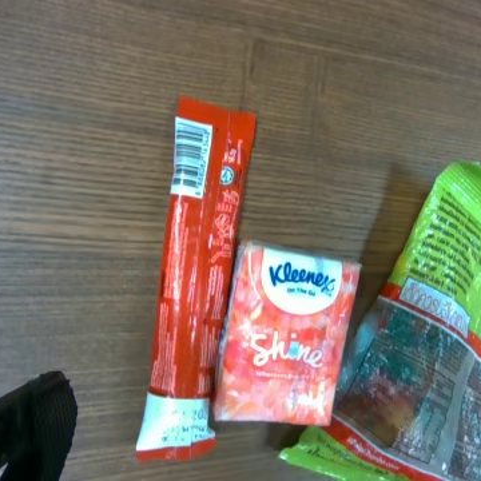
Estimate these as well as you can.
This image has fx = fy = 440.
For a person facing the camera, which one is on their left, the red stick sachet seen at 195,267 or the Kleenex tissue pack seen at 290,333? The Kleenex tissue pack
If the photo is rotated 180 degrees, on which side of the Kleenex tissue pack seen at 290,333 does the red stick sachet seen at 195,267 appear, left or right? Right
